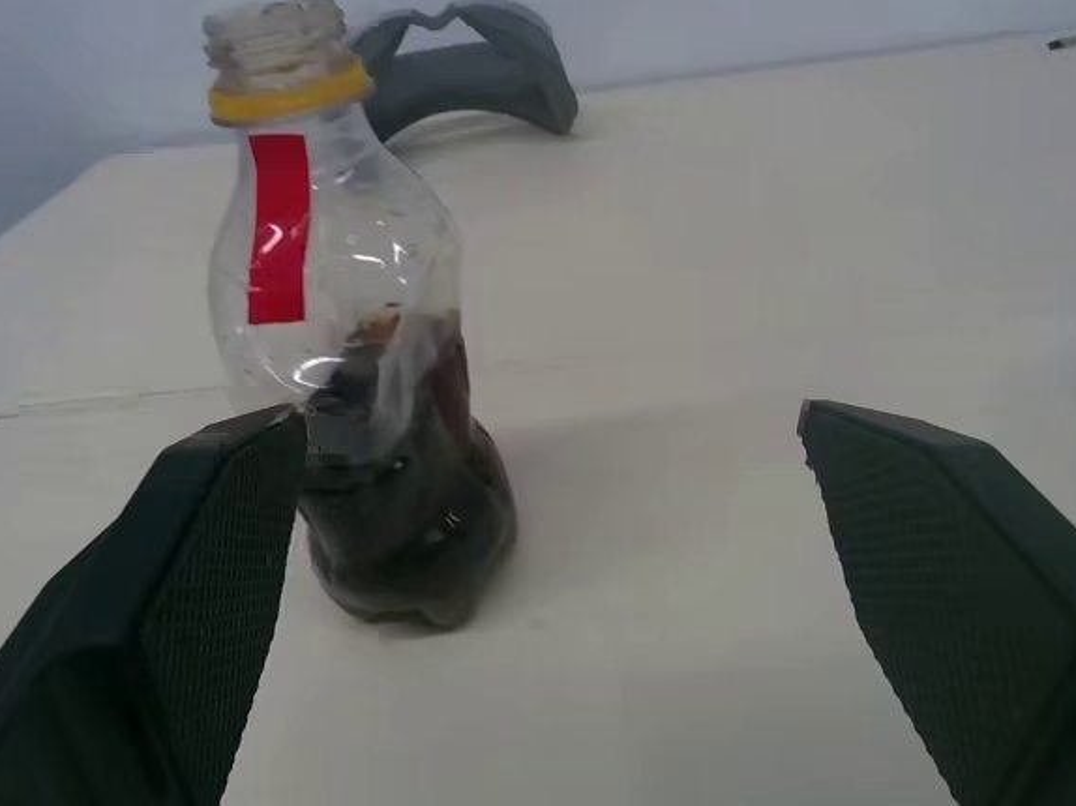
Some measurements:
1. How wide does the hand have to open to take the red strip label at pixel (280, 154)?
0.011 metres
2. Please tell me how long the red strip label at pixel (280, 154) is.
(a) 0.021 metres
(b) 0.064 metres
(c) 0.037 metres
(c)
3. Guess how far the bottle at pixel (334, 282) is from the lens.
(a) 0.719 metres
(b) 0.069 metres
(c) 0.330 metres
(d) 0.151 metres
(d)
